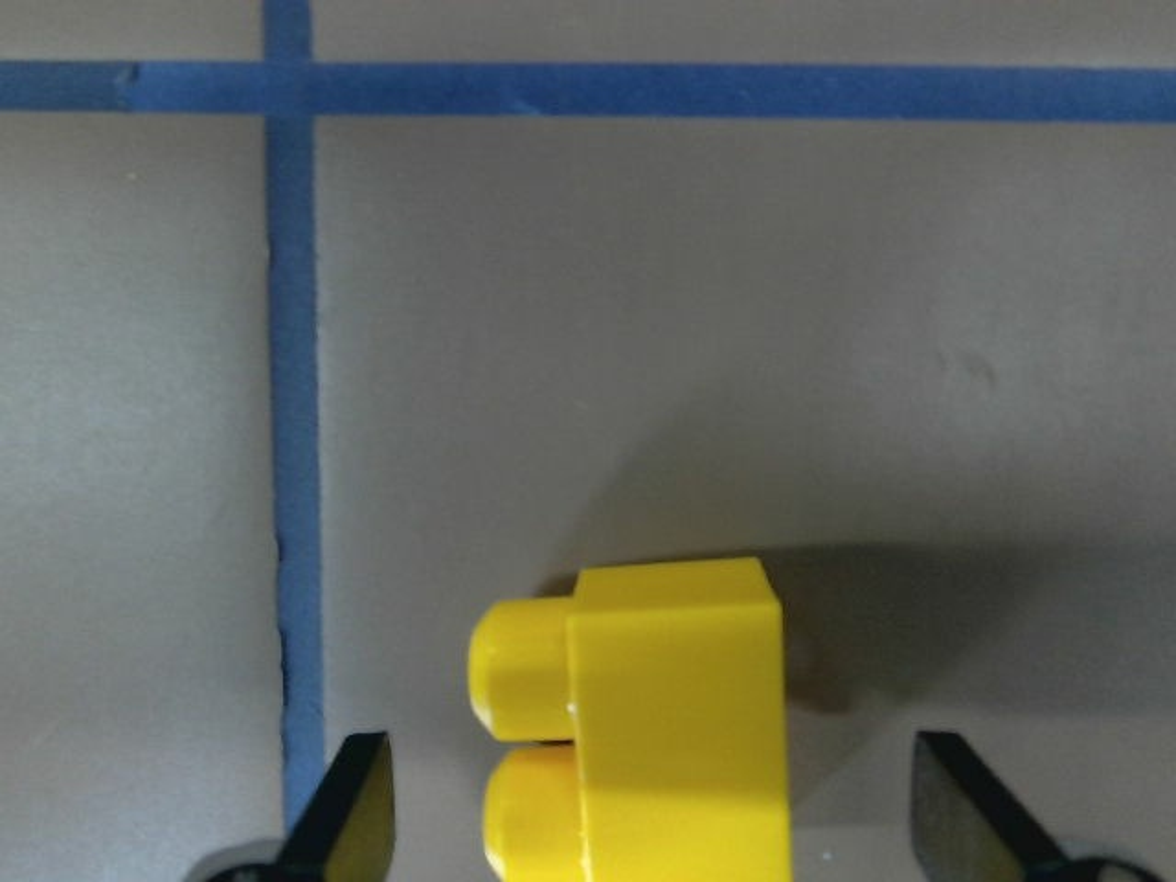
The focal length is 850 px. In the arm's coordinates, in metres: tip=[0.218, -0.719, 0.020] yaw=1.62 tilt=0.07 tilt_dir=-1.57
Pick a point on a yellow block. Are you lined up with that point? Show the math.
Yellow block: pixel (634, 726)
Going straight down, the gripper lands at: (658, 750)
Gap right in the image ≈ -0.005 m
Gap up in the image ≈ 0.009 m
Image right, in the arm's axes = (cos(yaw), sin(yaw)) = (cos(1.62), sin(1.62)) = (-0.049, 0.999)
Image up, in the arm's axes = (-sin(yaw), cos(yaw)) = (-0.999, -0.049)
Move = gap right × image right + gap up × image up = -0.005 × (-0.049, 0.999) + 0.009 × (-0.999, -0.049) = (-0.009, -0.005) m
Goal = tip + move = (0.218, -0.719) + (-0.009, -0.005) = (0.209, -0.724) m
Length of the move = √((-0.009)² + (-0.005)²) = 0.010 m
Lined up (within 0.02 m)? 0.010 < 0.02, so yes
